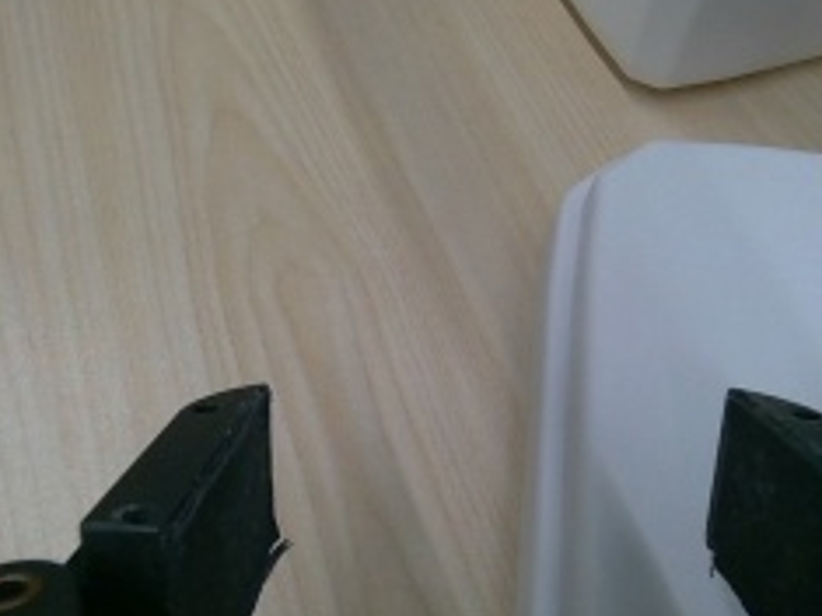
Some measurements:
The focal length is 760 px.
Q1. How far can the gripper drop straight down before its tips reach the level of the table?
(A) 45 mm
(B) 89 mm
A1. A

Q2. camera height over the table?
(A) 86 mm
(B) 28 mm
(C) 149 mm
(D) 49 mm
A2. C

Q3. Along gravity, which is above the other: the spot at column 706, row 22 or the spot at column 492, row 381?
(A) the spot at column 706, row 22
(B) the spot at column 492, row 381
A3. A

